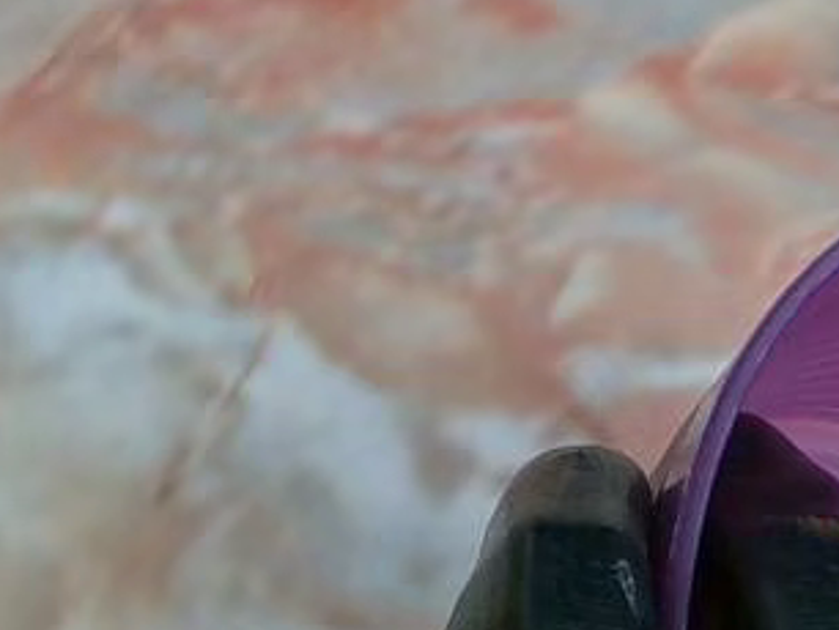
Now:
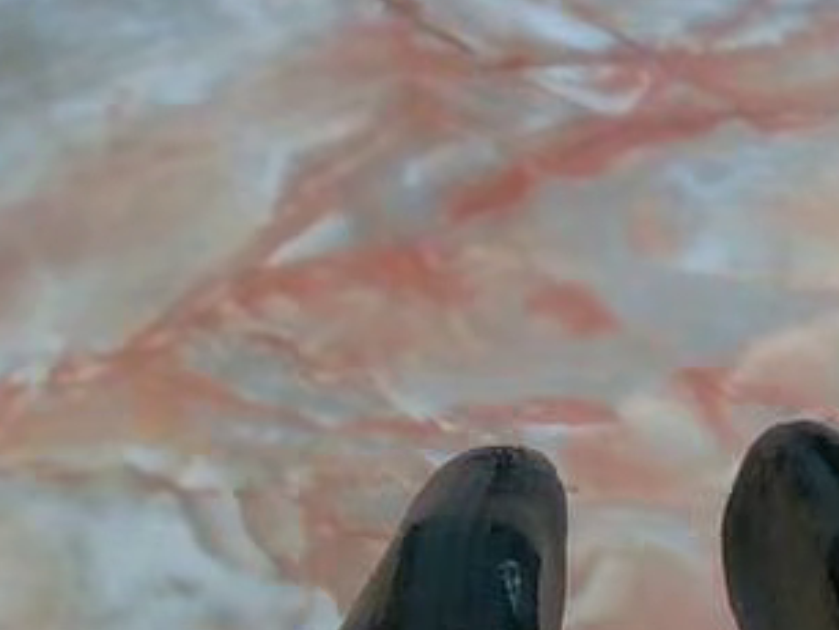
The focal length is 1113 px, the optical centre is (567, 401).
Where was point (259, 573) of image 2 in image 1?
[207, 307]
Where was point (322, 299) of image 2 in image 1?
[232, 23]
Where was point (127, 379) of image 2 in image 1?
[23, 125]
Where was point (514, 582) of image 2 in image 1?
on the gripper
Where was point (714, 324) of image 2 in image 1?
[671, 11]
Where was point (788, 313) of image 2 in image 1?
out of view
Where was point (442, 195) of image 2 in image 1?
out of view
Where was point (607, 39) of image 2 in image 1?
out of view
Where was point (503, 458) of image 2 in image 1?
on the gripper
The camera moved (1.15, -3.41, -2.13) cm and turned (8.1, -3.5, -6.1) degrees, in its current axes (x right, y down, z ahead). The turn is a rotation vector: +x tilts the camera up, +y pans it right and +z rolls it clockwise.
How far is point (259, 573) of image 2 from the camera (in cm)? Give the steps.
Same point in image 1: (207, 307)
Lens distortion: small
With the camera's turn undone = (207, 307) rotated by (-8.1, 3.5, 6.1) degrees = (285, 431)
Shift in y = 431 - 573 = -142 px
Pixels from centre = 431 - 401 = 30 px
Depth = (focal length * move down - pixels from centre * move ahead) / shift = (1113 * (-3.41) - 30 * (-2.13)) / (-142) = (-3795.33 - (-63.9)) / (-142) = -3731.43 / (-142) = 26.3 cm
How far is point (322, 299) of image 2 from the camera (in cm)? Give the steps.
Same point in image 1: (232, 23)
Lens distortion: small
With the camera's turn undone = (232, 23) rotated by (-8.1, 3.5, 6.1) degrees = (348, 168)
Shift in y = 168 - 299 = -131 px
Pixels from centre = 168 - 401 = -233 px
Depth = (focal length * move down - pixels from centre * move ahead) / shift = (1113 * (-3.41) - (-233) * (-2.13)) / (-131) = (-3795.33 - 496.29) / (-131) = -4291.62 / (-131) = 32.8 cm
